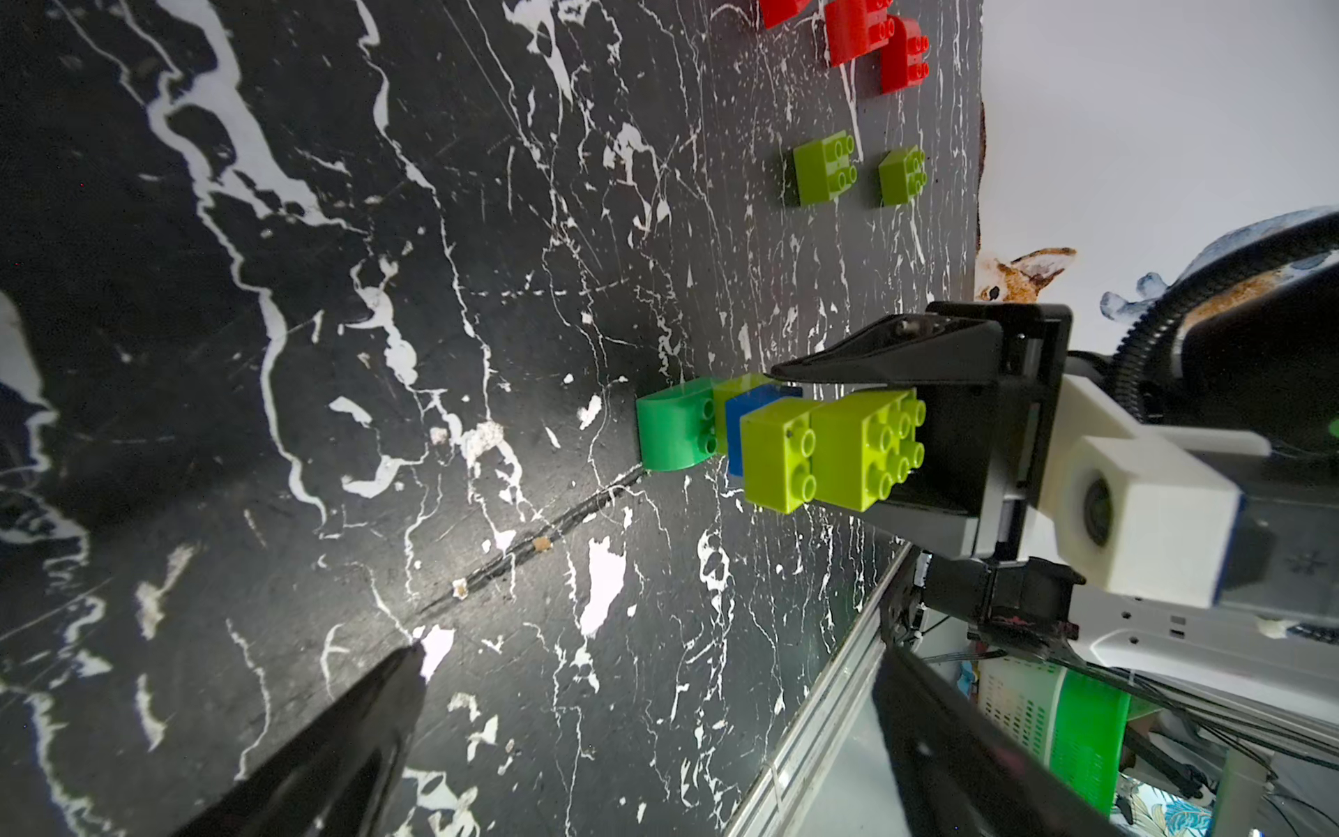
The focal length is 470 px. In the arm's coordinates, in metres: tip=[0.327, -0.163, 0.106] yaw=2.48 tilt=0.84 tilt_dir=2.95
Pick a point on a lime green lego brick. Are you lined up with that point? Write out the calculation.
Lime green lego brick: pixel (778, 440)
Where the gripper would land, going straight down: (462, 542)
Offset right in the picture ≈ 0.078 m
Offset up in the picture ≈ 0.032 m
Picture right, in the arm's axes = (cos(yaw), sin(yaw)) = (cos(2.48), sin(2.48)) = (-0.789, 0.614)
Picture up, in the arm's axes = (-sin(yaw), cos(yaw)) = (-0.614, -0.789)
Move = offset right * picture right + offset up * picture up = 0.078 * (-0.789, 0.614) + 0.032 * (-0.614, -0.789) = (-0.081, 0.023) m
Goal = tip + move = (0.327, -0.163) + (-0.081, 0.023) = (0.246, -0.140) m
Distance to move = sqrt((-0.081)^2 + 0.023^2) = 0.084 m
Lined up (within 0.02 m)? 0.084 >= 0.02, so no
